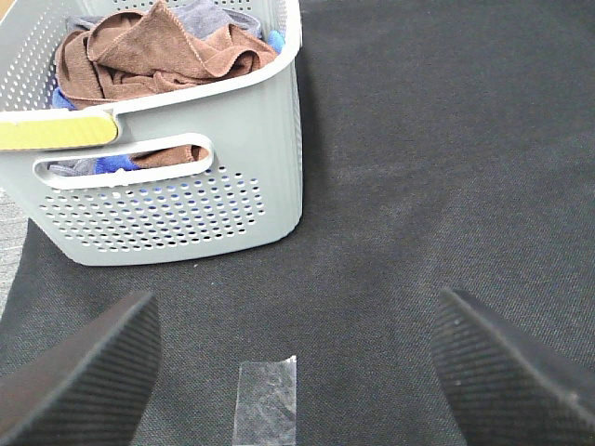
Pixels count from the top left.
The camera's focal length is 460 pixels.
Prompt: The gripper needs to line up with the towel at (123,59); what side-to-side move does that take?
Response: 16.7 centimeters left.

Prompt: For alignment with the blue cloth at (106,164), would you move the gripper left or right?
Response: Left.

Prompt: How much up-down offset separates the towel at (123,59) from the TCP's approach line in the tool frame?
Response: 4.2 centimeters up.

